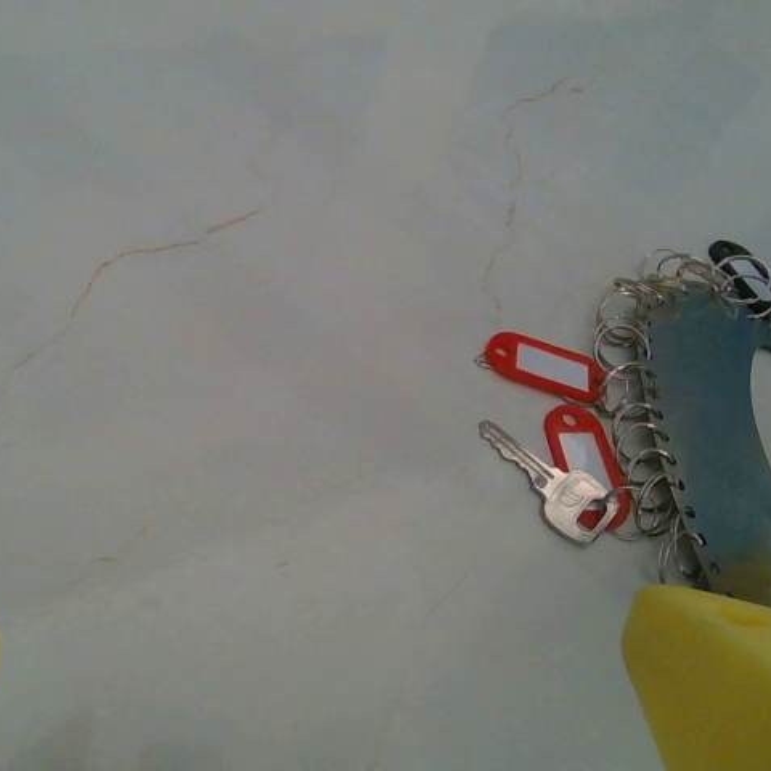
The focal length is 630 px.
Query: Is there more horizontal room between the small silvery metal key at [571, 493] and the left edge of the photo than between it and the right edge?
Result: yes
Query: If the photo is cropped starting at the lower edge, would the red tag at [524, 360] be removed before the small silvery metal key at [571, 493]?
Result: no
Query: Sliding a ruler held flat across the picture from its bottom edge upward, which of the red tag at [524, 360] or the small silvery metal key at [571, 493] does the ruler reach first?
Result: the small silvery metal key
